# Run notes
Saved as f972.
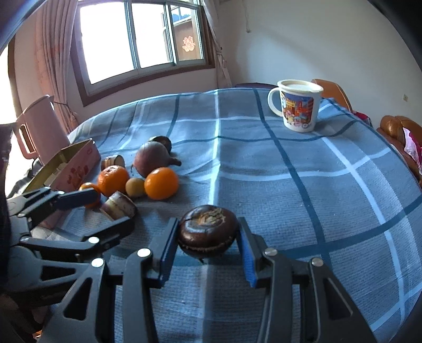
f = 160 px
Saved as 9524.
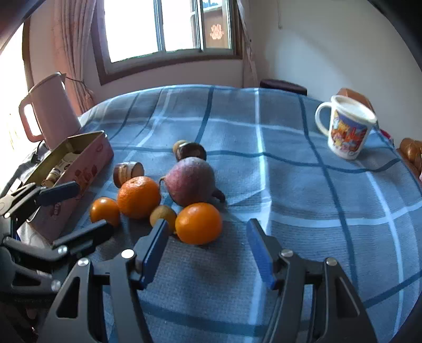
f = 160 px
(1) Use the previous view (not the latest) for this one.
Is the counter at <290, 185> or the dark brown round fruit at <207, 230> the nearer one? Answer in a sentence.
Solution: The dark brown round fruit is closest.
